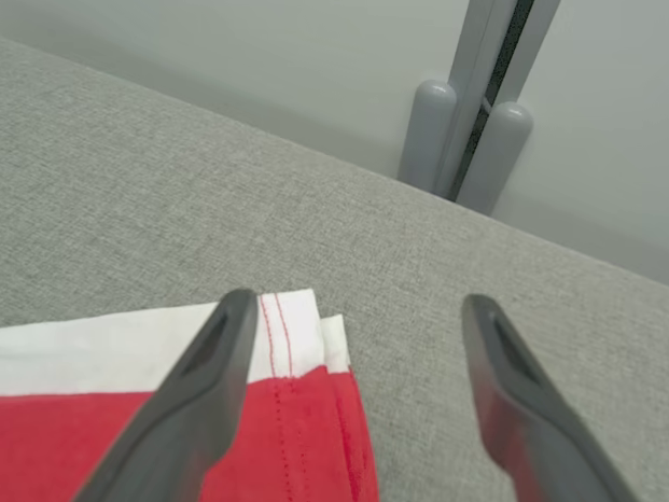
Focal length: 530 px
The z-distance from the camera to the surface at 487,493 is 15 cm.
The distance from the camera to the surface at 525,365 comes out to 8 cm.
The surface at 360,389 lies at roughly 17 cm from the camera.
Straight-line distance, the surface at 385,114 to the surface at 628,109: 22 cm.
